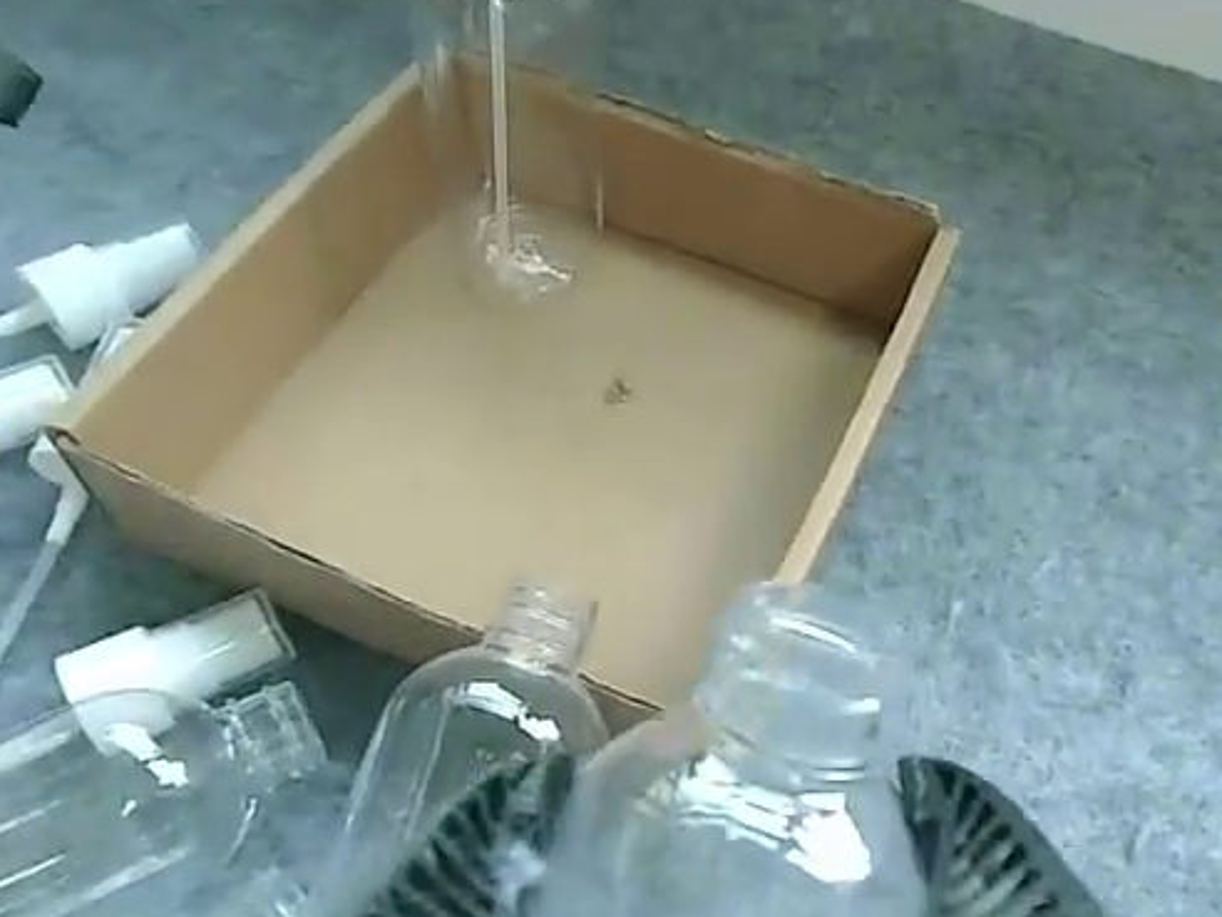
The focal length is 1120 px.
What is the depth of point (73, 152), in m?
0.328
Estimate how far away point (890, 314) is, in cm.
31.6
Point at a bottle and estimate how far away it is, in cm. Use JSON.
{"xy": [505, 699], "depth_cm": 19.4}
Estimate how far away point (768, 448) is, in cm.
29.5
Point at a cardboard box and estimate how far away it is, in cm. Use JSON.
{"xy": [343, 436], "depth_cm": 28.2}
